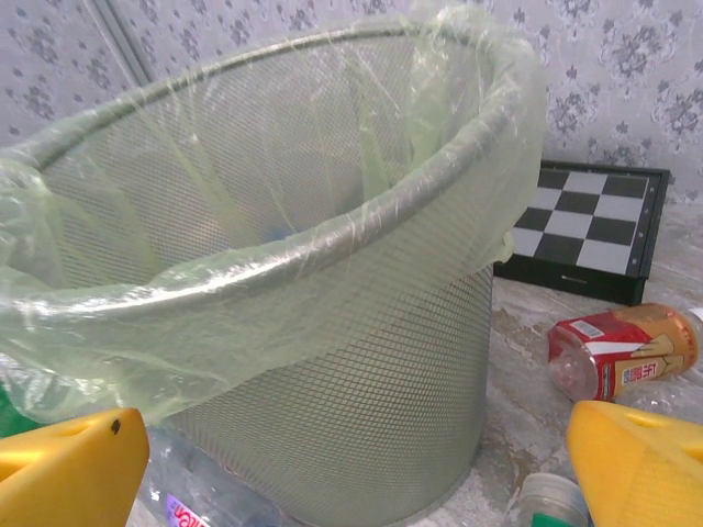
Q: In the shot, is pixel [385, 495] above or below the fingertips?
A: Pixel [385, 495] appears below the fingertips in the shot.
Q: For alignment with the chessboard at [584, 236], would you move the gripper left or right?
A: Hmm, right.
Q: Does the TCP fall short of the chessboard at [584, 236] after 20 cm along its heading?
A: Yes
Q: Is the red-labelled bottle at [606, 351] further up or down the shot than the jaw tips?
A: The red-labelled bottle at [606, 351] is further up in the shot.
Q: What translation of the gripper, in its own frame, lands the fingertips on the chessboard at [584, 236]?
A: In the end effector's frame, the offset from the fingertips to the chessboard at [584, 236] is 23.4 cm right, 8.6 cm down and 33.1 cm forward.
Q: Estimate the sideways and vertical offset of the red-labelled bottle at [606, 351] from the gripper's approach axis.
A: It's 18.2 cm right and 11.6 cm down in the gripper's frame.
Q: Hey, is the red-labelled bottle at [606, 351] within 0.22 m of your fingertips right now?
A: No
